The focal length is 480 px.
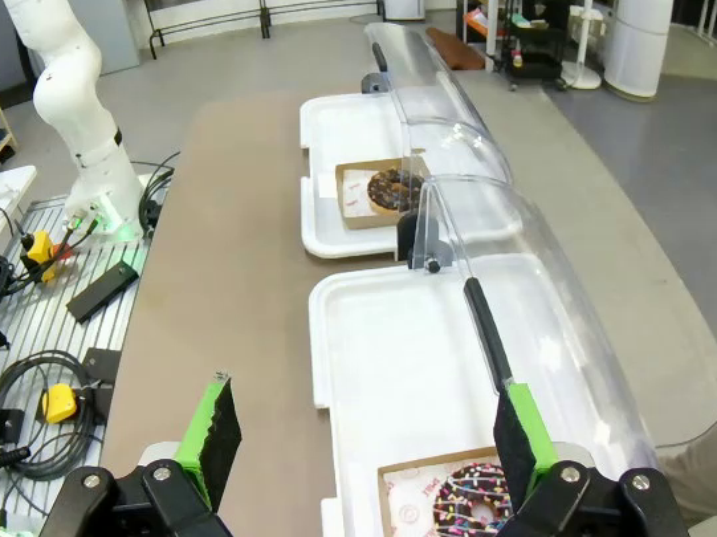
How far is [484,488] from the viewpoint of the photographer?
1.278 feet

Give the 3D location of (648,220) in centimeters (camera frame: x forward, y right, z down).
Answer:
(201.4, 139.3, -22.3)

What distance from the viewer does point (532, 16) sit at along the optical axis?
256.6cm

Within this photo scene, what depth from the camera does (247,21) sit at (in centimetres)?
390.5

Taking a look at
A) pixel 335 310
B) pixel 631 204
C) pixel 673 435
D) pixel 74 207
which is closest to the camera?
pixel 335 310

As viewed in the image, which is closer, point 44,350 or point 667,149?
point 44,350

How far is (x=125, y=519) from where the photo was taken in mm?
92

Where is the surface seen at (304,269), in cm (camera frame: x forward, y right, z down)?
(64.6, -7.3, 0.2)

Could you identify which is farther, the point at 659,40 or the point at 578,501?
the point at 659,40

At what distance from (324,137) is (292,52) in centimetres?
290.8

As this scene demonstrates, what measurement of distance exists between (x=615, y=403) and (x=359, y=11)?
13.837ft

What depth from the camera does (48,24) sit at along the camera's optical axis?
2.085 feet

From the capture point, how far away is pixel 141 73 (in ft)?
11.330

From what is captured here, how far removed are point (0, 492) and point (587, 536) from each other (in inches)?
32.32

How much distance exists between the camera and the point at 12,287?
829mm

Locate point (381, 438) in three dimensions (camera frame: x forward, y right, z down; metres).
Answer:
(0.472, 0.024, 0.173)

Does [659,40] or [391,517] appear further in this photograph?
[659,40]

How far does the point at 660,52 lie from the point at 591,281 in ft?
6.442

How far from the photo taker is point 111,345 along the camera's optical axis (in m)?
0.748

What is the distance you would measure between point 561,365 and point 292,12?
418.3cm

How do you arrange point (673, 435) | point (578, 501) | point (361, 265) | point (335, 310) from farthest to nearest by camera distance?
point (673, 435)
point (361, 265)
point (335, 310)
point (578, 501)

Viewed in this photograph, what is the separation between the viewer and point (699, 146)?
2.440 meters

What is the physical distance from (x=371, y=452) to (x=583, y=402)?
23.3 cm
